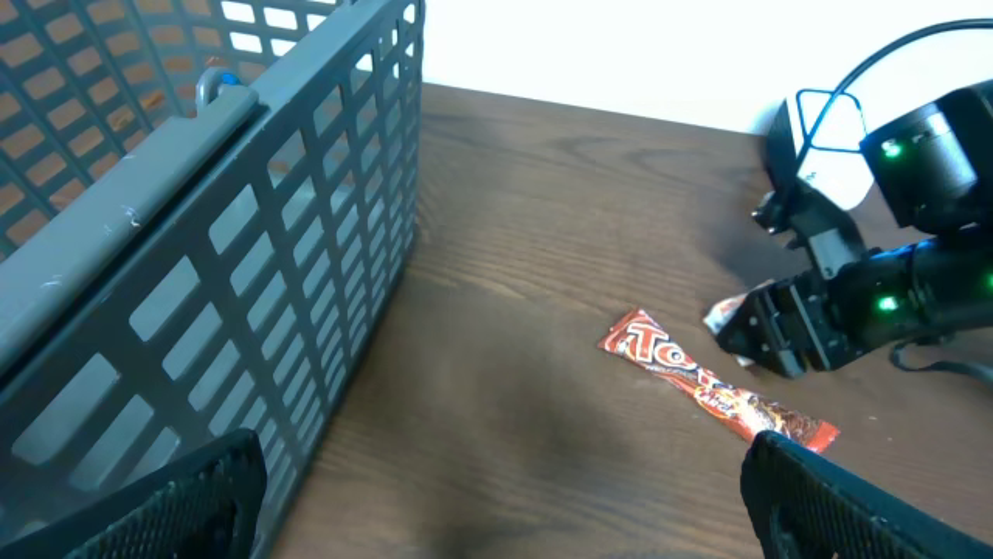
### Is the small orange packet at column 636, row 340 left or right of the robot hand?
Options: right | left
right

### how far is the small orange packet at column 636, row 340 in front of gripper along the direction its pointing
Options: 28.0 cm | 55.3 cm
28.0 cm

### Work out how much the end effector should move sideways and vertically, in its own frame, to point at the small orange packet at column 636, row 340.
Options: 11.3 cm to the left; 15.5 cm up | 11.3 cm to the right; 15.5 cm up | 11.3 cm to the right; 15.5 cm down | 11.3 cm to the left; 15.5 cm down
11.3 cm to the right; 15.5 cm down

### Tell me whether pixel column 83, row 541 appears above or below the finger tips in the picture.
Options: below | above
below

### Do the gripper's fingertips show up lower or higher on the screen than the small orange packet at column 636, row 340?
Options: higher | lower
lower

